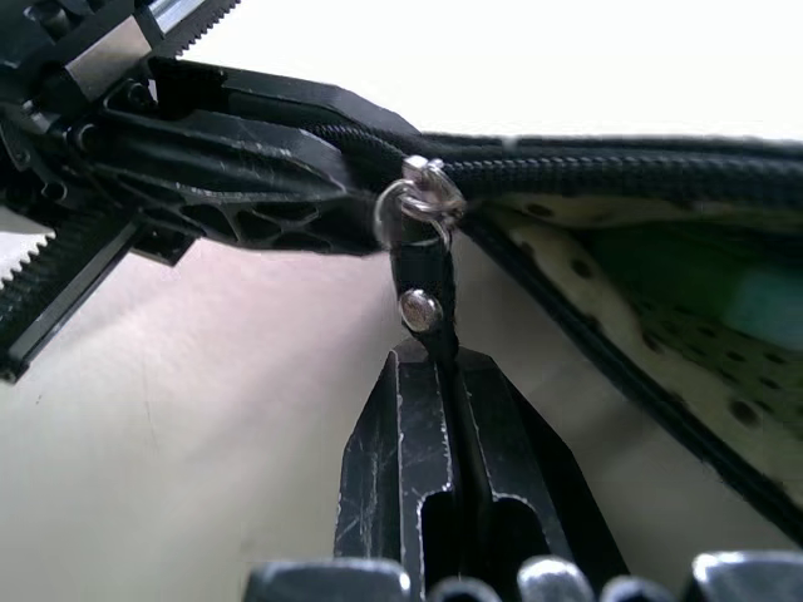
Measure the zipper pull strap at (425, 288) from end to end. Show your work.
Actual size ≈ 1.9 cm
Edge pixels: (419, 244), (436, 364)
Apparent size = √((436 - 419)² + (364 - 244)²) = 121 px
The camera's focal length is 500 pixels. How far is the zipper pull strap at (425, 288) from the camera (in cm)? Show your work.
Distance from the camera = focal length × actual size / apparent size = 500 × 1.9 / 121 = 7.9 cm
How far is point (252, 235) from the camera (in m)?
0.081
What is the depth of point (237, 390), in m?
0.139
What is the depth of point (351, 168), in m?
0.077
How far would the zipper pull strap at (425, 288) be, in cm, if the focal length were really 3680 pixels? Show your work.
Distance from the camera = focal length × actual size / apparent size = 3680 × 1.9 / 121 = 57.8 cm
